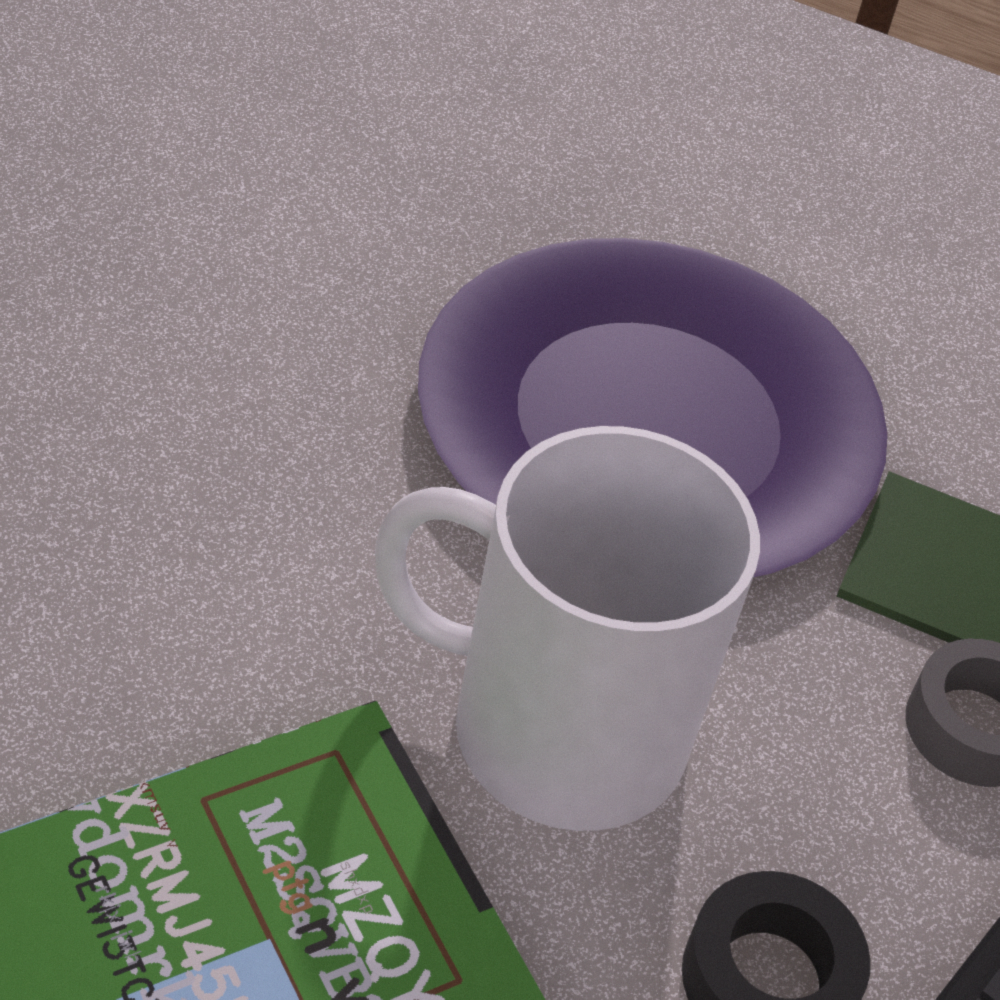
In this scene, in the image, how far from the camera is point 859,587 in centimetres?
71.4

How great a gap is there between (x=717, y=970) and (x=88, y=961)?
184mm

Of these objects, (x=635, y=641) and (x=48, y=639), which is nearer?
(x=635, y=641)

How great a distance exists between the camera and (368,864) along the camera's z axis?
60.6cm

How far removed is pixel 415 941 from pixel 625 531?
0.147m

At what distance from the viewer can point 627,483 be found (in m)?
0.624

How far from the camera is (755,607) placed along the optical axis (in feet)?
2.323

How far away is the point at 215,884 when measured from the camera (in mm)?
595

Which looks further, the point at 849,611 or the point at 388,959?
the point at 849,611

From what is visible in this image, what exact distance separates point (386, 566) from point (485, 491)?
0.090m

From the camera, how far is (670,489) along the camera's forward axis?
2.034ft

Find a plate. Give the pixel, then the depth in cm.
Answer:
(661, 373), 77.5 cm

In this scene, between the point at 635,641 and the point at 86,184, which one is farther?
the point at 86,184

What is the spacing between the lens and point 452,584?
0.698 meters

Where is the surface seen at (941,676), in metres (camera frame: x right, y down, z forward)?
(0.150, 0.060, 0.674)

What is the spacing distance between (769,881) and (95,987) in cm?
20.5

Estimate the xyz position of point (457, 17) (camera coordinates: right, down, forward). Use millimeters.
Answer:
(-20, -223, 918)

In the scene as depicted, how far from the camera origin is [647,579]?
0.653m
